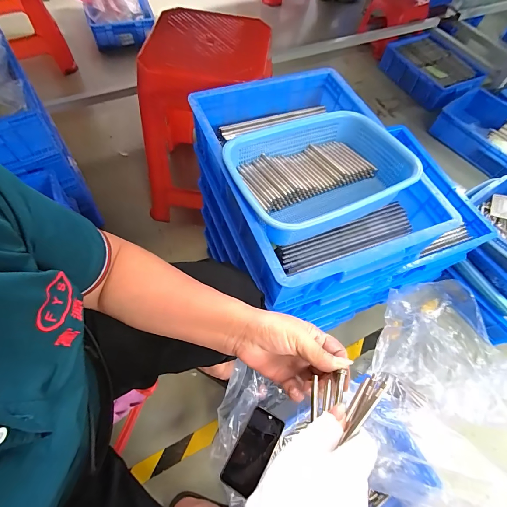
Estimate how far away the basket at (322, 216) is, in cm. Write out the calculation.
Edges: (245, 200), (397, 141)
Real span ≈ 27.2 cm
Span in the image = √((397 − 245)² + (200 − 141)²) = 163 px
Focal length ≈ 290 px
Distance = focal length × real span ÷ span in the image = 290 × 27.2 ÷ 163 = 48.4 cm
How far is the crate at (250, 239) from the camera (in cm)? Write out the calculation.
Edges: (277, 76), (279, 310)
Real span ≈ 41.5 cm
Span in the image = √((279 − 277)² + (310 − 76)²) = 234 px
Distance = focal length × real span ÷ span in the image = 290 × 41.5 ÷ 234 = 51.4 cm
